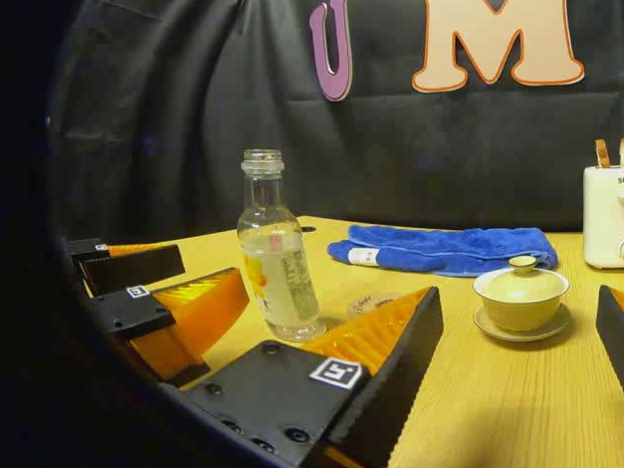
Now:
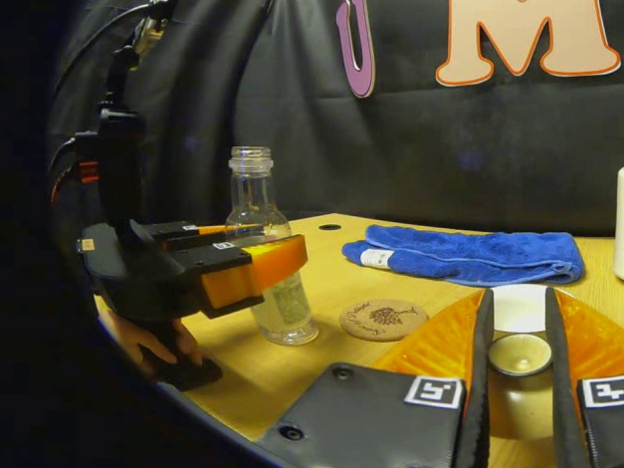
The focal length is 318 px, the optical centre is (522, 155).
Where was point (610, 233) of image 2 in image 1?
[575, 227]
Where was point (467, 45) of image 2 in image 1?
[443, 53]
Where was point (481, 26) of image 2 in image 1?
[456, 35]
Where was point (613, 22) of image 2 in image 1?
[579, 35]
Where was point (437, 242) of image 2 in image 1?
[418, 239]
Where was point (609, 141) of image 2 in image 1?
[570, 145]
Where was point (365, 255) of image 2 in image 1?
[352, 254]
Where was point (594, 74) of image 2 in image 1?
[560, 83]
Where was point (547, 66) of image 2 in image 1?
[517, 75]
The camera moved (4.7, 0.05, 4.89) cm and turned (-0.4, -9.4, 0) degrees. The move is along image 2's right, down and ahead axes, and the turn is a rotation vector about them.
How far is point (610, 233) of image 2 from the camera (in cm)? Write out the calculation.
In image 1: (575, 227)
Lens distortion: too large to triangulate
Depth ≈ 64.0 cm
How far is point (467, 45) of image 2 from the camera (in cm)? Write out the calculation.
In image 1: (443, 53)
Lens distortion: too large to triangulate
Depth ≈ 63.7 cm
